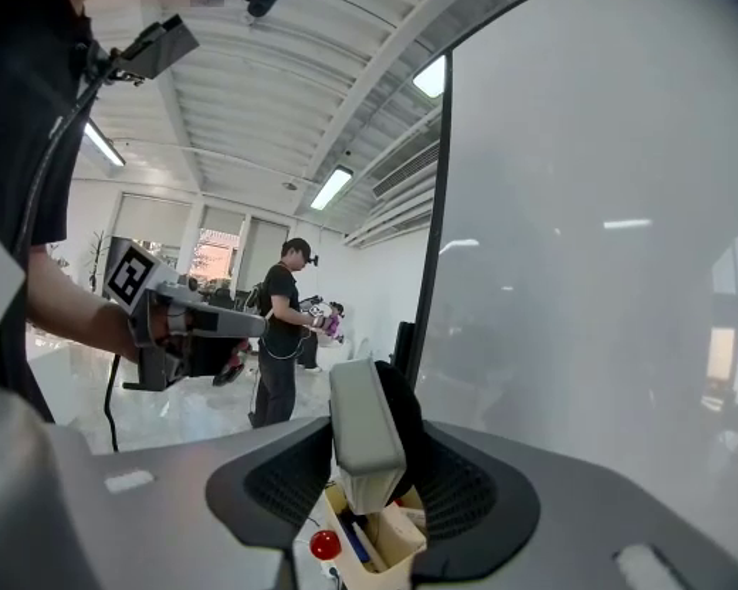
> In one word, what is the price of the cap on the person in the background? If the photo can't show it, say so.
Unknown
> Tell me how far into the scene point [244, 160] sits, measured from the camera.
224 centimeters
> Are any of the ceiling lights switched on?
Yes, they are lit
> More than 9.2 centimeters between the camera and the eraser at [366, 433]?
Nope
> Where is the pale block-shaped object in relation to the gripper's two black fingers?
Between the two fingers
